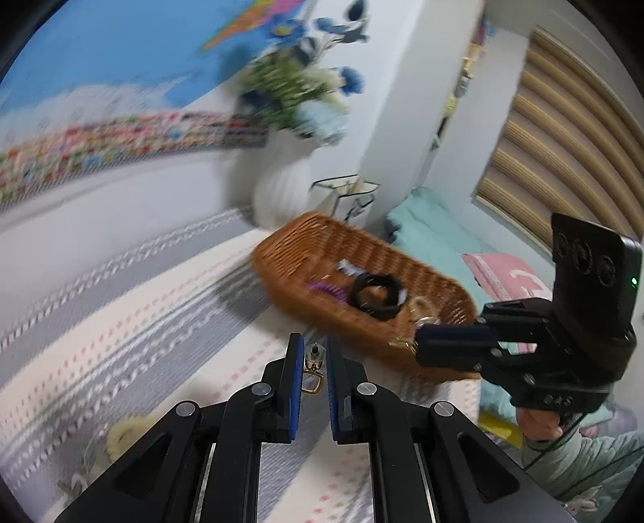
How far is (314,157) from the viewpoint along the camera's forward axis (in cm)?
57.0

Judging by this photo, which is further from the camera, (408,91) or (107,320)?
(408,91)

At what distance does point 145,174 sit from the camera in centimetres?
23.6

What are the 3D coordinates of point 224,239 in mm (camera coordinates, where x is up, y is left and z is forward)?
(53, 138, 353)

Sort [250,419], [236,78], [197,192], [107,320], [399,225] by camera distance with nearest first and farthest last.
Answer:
1. [250,419]
2. [107,320]
3. [236,78]
4. [197,192]
5. [399,225]

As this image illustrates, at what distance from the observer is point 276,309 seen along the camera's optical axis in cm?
28.8

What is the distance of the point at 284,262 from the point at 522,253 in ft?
5.261

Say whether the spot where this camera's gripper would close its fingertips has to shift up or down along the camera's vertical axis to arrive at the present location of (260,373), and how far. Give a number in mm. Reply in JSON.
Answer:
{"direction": "down", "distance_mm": 58}

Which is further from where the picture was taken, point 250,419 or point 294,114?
point 294,114

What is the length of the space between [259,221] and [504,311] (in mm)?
376

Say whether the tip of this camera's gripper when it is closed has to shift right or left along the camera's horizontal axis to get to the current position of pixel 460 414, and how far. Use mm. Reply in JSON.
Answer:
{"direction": "right", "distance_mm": 47}

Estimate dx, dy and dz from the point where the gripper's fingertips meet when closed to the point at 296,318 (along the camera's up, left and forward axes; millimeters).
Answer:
(-14, 22, 149)

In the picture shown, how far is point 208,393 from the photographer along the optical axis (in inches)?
7.26

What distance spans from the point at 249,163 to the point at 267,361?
0.336m

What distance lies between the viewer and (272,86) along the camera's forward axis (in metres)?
0.269

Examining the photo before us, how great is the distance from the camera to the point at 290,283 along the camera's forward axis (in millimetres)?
228

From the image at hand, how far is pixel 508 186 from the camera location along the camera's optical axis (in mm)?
1061

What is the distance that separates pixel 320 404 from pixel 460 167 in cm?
148.2

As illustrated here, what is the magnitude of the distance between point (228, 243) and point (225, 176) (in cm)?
11.7

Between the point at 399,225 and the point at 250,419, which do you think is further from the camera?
the point at 399,225

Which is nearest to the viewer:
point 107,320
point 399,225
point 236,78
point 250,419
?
point 250,419

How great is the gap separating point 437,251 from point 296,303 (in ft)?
1.670

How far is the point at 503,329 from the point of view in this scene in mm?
139

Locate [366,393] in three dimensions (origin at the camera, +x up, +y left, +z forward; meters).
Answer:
(-0.040, -0.017, 0.076)

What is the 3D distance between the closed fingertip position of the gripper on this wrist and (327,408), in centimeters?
12.0

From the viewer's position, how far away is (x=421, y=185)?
4.309 ft

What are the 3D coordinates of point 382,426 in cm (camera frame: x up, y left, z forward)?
(-4.4, -1.9, 6.1)
